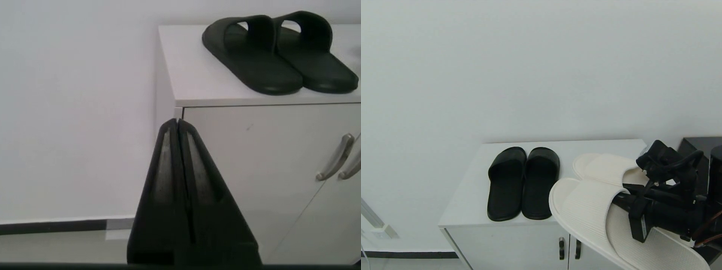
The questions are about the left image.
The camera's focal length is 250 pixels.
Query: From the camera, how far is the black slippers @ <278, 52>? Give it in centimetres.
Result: About 32.6 cm.
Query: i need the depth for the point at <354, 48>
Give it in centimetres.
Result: About 38.1 cm.
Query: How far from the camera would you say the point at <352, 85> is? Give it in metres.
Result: About 0.278 m.
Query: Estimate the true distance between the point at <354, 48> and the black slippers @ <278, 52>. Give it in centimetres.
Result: About 14.1 cm.
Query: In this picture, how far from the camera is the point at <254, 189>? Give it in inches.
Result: About 14.1 in.
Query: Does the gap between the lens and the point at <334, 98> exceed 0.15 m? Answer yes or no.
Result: Yes.
